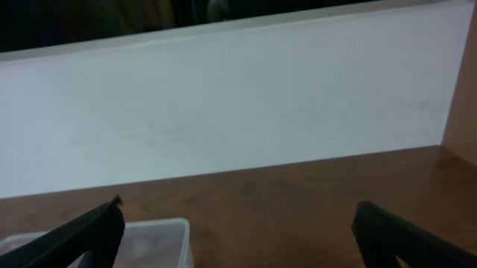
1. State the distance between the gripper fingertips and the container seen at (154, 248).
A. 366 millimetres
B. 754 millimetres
A
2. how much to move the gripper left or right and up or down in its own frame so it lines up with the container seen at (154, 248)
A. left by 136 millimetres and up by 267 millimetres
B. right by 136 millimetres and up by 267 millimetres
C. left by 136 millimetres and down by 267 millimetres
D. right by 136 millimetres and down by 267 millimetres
C
